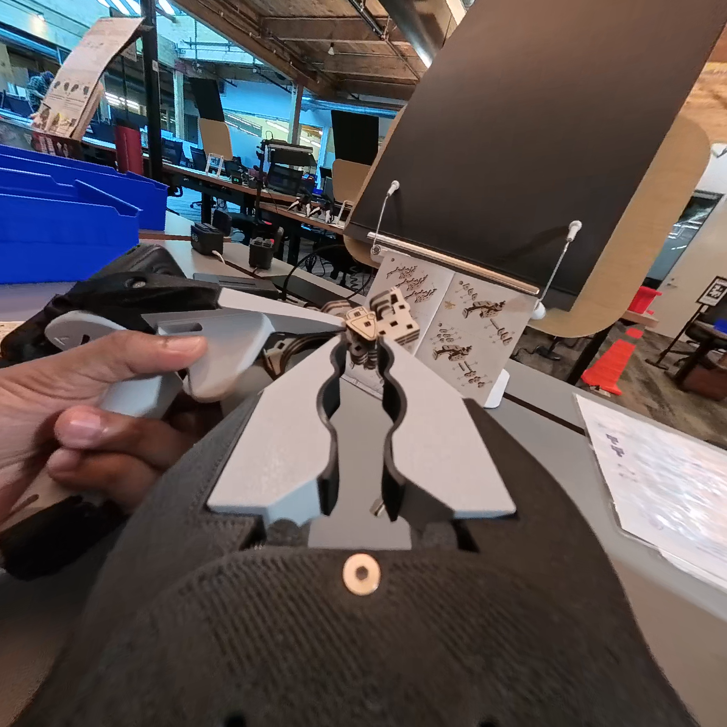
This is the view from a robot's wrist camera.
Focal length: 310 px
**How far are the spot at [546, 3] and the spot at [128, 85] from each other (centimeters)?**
717.4

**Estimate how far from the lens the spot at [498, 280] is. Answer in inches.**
12.9

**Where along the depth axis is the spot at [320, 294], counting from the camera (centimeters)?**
64.0

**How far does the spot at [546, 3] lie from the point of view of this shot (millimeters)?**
373

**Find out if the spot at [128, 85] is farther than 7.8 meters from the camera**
nope

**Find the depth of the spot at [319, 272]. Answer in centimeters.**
282.4

